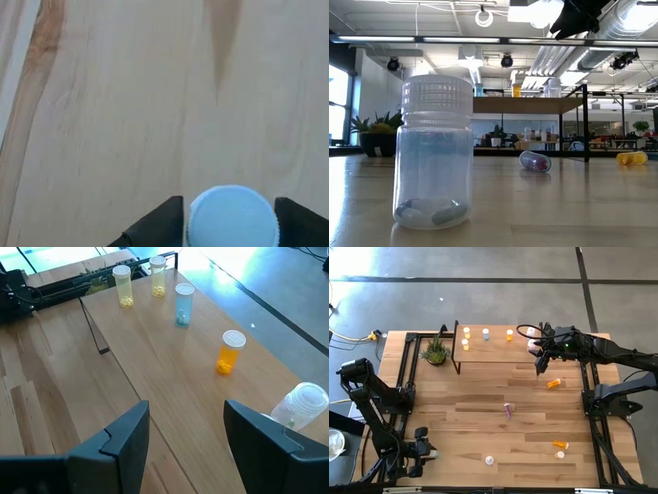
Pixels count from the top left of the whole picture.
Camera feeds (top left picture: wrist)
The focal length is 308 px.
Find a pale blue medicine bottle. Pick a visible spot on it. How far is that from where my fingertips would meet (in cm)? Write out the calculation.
Where the fingertips would meet: pixel (234, 212), depth ≈ 11.0 cm
Pale blue medicine bottle: pixel (232, 233), depth ≈ 8.5 cm
Forward = object depth - fingertip depth = 8.5 - 11.0 = -2.5 cm
Right of the fingertips ≈ -0.3 cm
Down from the fingertips ≈ 0.2 cm
Straight-line distance = sqrt(forward^2 + right^2 + down^2) = sqrt((-2.5)^2 + (-0.3)^2 + 0.2^2) = 2.5 cm
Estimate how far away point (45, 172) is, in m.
0.153
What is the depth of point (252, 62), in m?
0.186
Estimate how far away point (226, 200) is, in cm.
8.8
